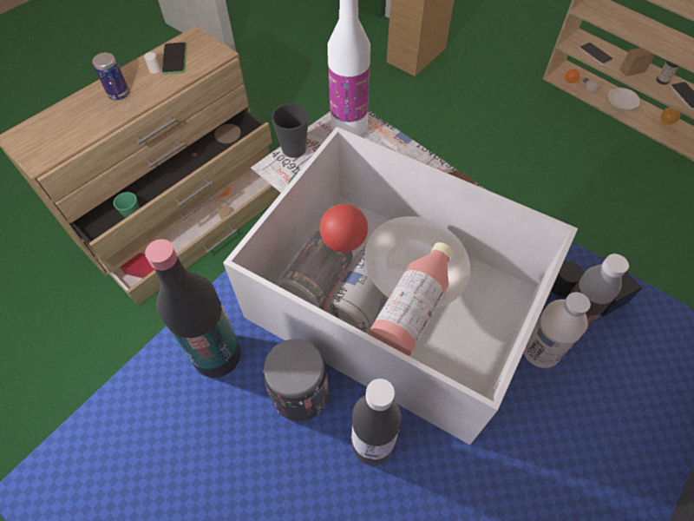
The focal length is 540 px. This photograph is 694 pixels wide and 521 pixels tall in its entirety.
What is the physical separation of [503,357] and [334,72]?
574mm

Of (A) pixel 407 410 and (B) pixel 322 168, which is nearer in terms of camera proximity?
(A) pixel 407 410

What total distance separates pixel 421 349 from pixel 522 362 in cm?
15.8

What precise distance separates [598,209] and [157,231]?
5.563 ft

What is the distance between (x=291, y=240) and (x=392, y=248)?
0.561ft

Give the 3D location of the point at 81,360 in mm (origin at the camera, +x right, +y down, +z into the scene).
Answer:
(-900, 339, 1816)

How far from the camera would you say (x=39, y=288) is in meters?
1.96

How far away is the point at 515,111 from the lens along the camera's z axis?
2437mm

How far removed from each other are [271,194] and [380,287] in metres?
1.40

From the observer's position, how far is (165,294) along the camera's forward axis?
2.109 ft

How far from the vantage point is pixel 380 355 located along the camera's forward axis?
0.69 meters

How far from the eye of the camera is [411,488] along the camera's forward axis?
740mm

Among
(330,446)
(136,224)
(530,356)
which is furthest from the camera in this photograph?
(136,224)

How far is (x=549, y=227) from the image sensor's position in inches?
30.63

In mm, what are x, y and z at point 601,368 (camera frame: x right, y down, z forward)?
(394, 167, 829)

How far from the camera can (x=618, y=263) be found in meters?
0.73

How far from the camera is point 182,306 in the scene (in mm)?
650

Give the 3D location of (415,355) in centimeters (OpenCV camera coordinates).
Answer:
(10.6, 14.9, 83.9)

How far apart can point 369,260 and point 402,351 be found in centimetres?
16.2

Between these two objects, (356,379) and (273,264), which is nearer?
(356,379)

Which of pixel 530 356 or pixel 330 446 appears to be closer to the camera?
pixel 330 446

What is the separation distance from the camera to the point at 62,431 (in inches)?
30.85

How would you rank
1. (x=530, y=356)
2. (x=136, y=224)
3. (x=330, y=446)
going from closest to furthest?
(x=330, y=446) < (x=530, y=356) < (x=136, y=224)
